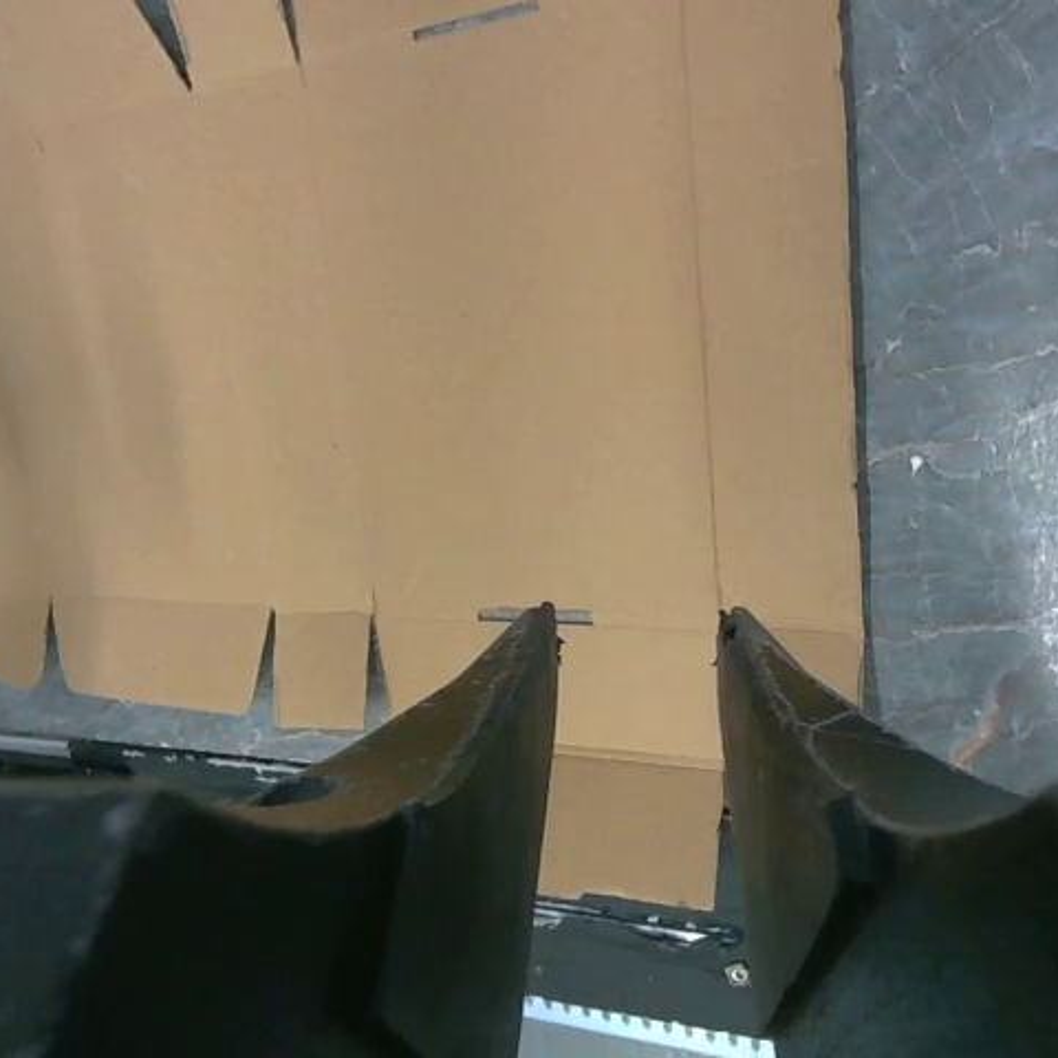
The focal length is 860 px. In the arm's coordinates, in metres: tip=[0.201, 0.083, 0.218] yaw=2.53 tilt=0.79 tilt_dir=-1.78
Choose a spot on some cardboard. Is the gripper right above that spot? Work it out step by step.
Cardboard: at (389, 320)
Where the gripper would land: (832, 490)
Gap right in the picture ≈ -0.203 m
Gap up in the picture ≈ 0.070 m
Picture right, in the arm's axes = (cos(yaw), sin(yaw)) = (cos(2.53), sin(2.53)) = (-0.819, 0.574)
Picture up, in the arm's axes = (-sin(yaw), cos(yaw)) = (-0.574, -0.819)
Move = gap right * picture right + gap up * picture up = -0.203 * (-0.819, 0.574) + 0.070 * (-0.574, -0.819) = (0.126, -0.174) m
Goal = tip + move = (0.201, 0.083) + (0.126, -0.174) = (0.327, -0.091) m
Length of the move = sqrt(0.126^2 + (-0.174)^2) = 0.215 m
Lined up (within 0.02 m)? 0.215 >= 0.02, so no
